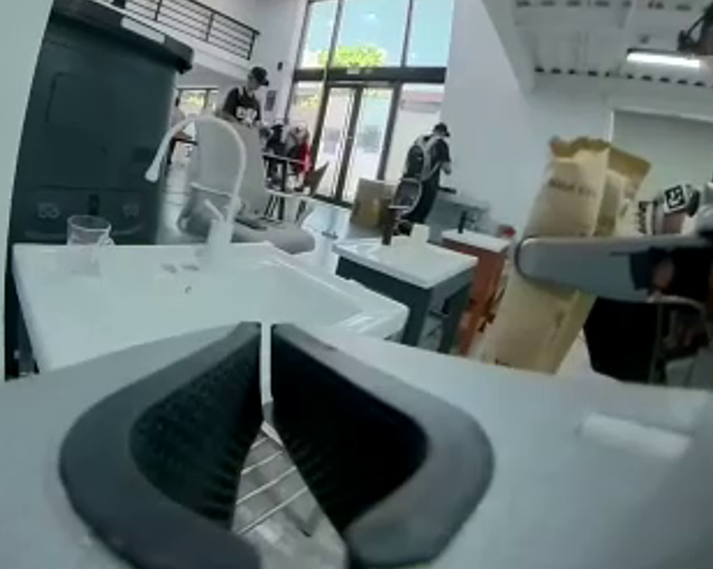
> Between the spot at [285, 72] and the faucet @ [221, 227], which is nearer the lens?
The faucet @ [221, 227]
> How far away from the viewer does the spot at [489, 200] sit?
16.3ft
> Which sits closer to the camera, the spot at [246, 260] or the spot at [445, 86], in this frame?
The spot at [246, 260]
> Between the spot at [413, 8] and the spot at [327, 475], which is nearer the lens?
The spot at [327, 475]
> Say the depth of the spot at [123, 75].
2.0ft
